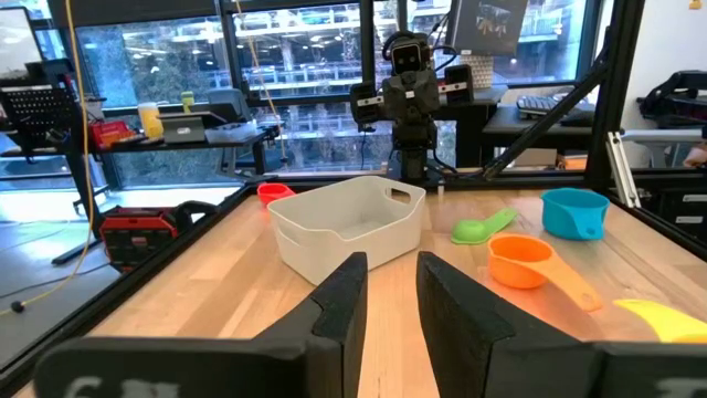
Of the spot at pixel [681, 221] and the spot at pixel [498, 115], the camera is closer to the spot at pixel [681, 221].
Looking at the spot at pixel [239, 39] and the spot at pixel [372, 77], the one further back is the spot at pixel [239, 39].
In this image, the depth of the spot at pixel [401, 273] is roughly 46 cm.
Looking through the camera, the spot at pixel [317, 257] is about 43 cm away.
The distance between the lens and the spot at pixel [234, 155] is 297 cm.
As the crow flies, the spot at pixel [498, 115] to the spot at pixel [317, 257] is 99 cm.
